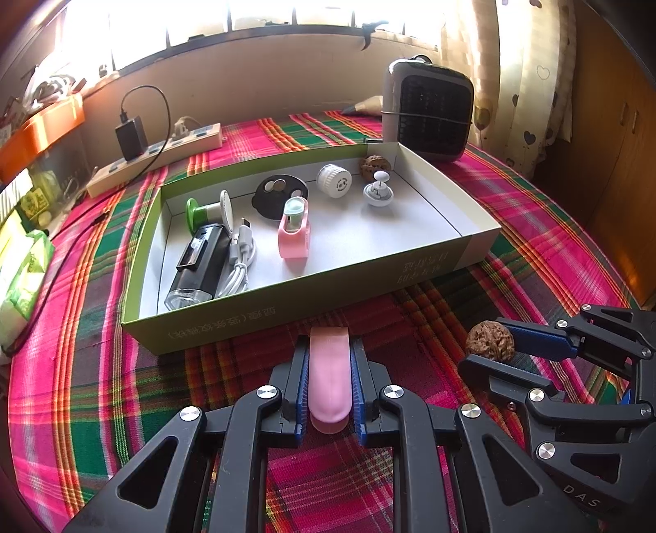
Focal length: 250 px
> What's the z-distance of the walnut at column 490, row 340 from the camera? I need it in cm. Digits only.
10.8
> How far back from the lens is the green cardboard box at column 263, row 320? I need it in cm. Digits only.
12.6
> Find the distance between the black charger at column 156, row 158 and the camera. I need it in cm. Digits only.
28.1
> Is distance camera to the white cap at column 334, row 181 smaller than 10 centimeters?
no
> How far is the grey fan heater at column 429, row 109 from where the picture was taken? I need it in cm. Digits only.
22.9
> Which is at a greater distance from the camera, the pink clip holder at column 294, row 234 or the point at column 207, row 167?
point at column 207, row 167
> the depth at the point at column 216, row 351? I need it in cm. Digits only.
12.4
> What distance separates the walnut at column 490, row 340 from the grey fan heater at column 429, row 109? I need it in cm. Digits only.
26.1
